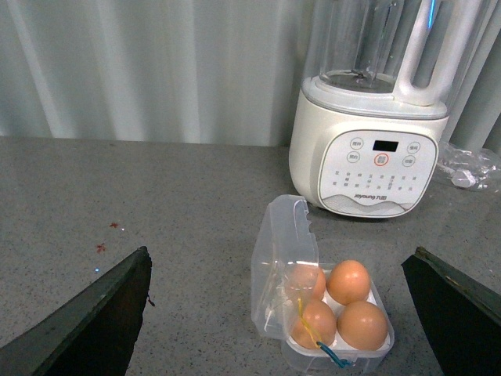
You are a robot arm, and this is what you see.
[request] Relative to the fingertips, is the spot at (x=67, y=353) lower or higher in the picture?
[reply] lower
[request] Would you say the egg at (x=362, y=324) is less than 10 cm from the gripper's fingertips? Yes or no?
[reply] no
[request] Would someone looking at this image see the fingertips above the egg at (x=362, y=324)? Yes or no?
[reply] yes
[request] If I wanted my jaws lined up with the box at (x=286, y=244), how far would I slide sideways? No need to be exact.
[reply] right by 2 cm
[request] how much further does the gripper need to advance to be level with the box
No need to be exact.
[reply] around 10 cm
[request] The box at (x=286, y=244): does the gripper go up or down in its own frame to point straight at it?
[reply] down
